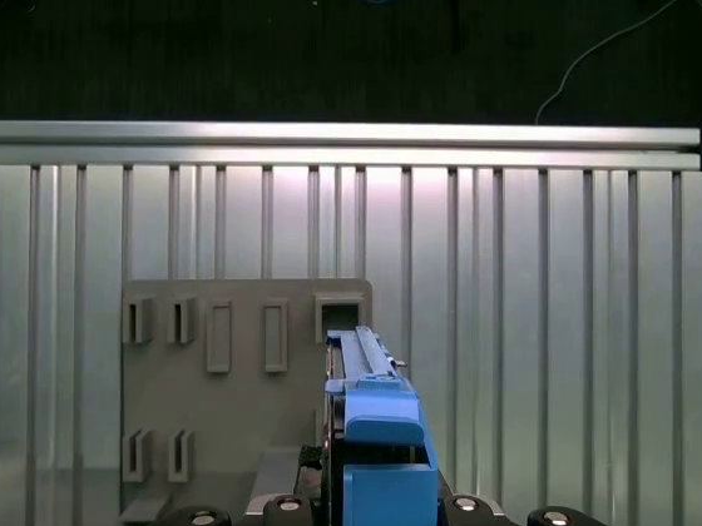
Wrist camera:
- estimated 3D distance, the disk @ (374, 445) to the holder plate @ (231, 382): 32 centimeters
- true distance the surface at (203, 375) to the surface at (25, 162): 24 centimeters
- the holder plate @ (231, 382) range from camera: 41 centimeters
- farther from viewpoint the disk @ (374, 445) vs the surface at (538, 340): The surface at (538, 340)
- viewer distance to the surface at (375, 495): 11 centimeters
